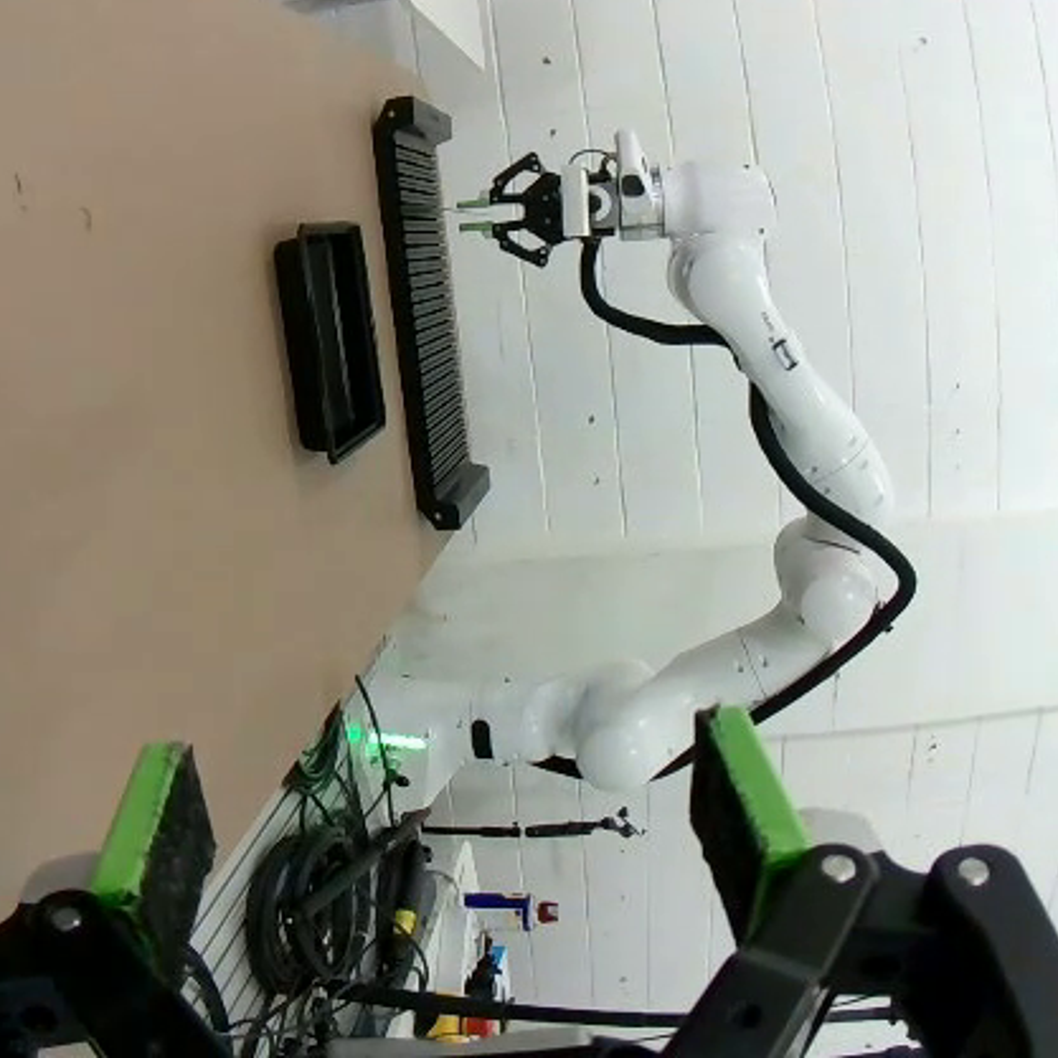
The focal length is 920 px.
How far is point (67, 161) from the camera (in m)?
0.432
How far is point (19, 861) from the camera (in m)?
0.357
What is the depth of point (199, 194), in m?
0.572
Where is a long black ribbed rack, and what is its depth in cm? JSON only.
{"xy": [412, 125], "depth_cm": 94.1}
